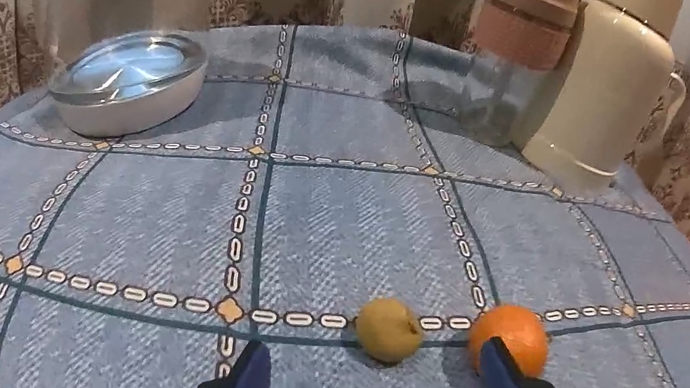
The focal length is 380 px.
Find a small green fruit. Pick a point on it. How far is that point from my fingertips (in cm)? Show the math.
Where the fingertips would meet: pixel (373, 344), depth ≈ 13.1 cm
Small green fruit: pixel (386, 327), depth ≈ 15.3 cm
Forward = object depth - fingertip depth = 15.3 - 13.1 = 2.2 cm
Right of the fingertips ≈ 0.5 cm
Down from the fingertips ≈ -0.1 cm
Straight-line distance = √(forward² + right² + down²) = √(2.2² + 0.5² + (-0.1)²) = 2.3 cm
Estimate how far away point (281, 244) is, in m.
0.191
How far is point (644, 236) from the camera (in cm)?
30.0
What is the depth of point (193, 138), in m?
0.248
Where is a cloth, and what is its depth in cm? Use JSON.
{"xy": [67, 279], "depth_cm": 13.8}
